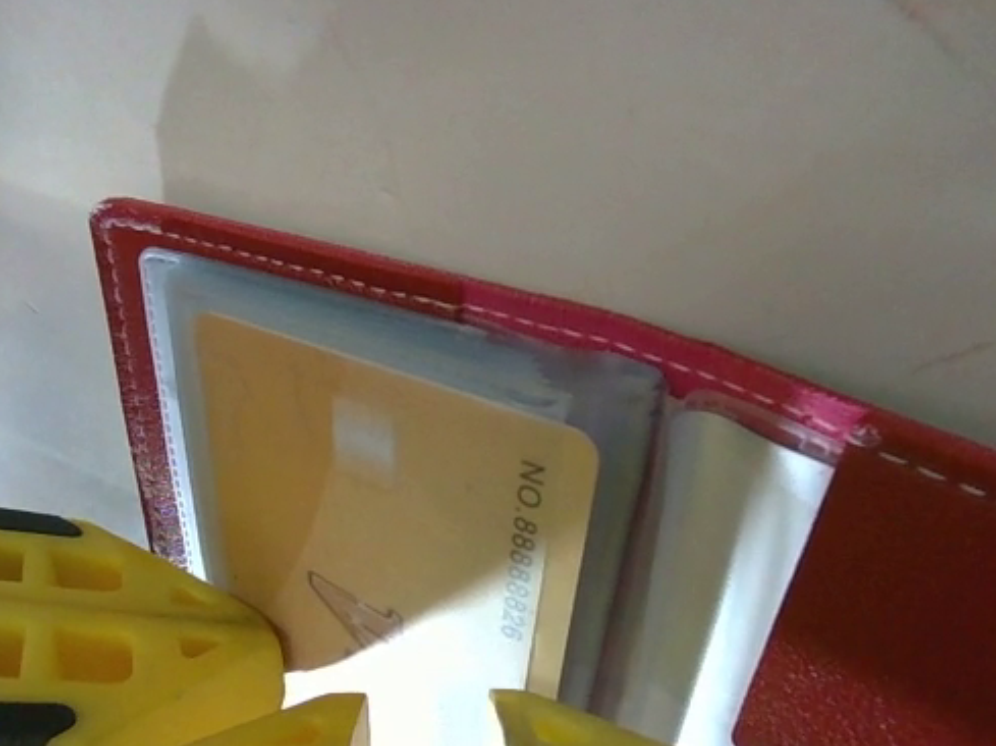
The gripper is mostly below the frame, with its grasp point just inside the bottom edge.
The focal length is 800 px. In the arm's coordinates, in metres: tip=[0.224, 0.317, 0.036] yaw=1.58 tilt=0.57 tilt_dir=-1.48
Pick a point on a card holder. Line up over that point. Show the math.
Card holder: at (907, 700)
Going straight down, the gripper lands at: (469, 680)
Gap right in the image ≈ 0.044 m
Gap up in the image ≈ 0.018 m (measured parallel to the ground, though from here the point appears below the landing spot)
Image right, in the arm's axes = (cos(yaw), sin(yaw)) = (cos(1.58), sin(1.58)) = (-0.009, 1.000)
Image up, in the arm's axes = (-sin(yaw), cos(yaw)) = (-1.000, -0.009)
Move = gap right · image right + gap up · image up = 0.044 · (-0.009, 1.000) + 0.018 · (-1.000, -0.009) = (-0.018, 0.044) m
Target = tip + move = (0.224, 0.317) + (-0.018, 0.044) = (0.206, 0.361) m
Length of the move = √((-0.018)² + 0.044²) = 0.048 m
Already lined up (within 0.02 m)? 0.048 ≥ 0.02, so no
